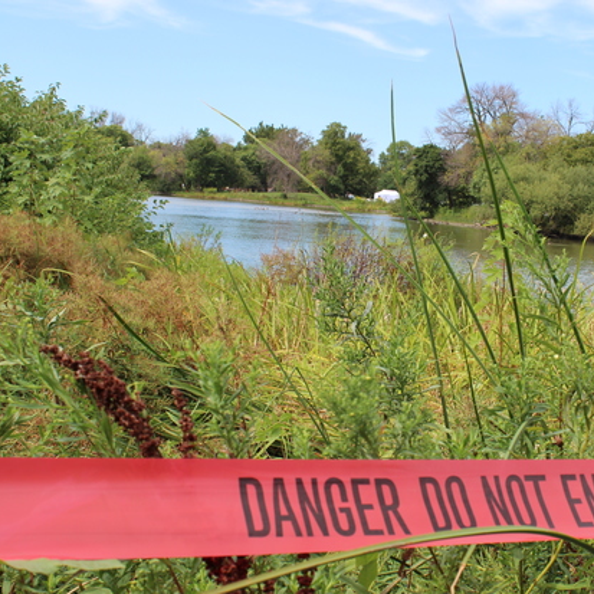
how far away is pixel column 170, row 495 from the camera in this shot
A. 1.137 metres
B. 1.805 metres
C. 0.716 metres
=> C.
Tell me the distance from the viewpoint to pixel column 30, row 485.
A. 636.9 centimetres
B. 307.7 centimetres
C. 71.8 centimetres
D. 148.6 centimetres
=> C.
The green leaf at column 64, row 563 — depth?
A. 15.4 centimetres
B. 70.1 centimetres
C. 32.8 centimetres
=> B.
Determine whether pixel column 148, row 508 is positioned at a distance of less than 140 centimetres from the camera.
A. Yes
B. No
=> A.
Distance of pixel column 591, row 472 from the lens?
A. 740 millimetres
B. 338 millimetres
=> A.
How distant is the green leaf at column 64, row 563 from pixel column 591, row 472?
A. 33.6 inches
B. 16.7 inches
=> B.
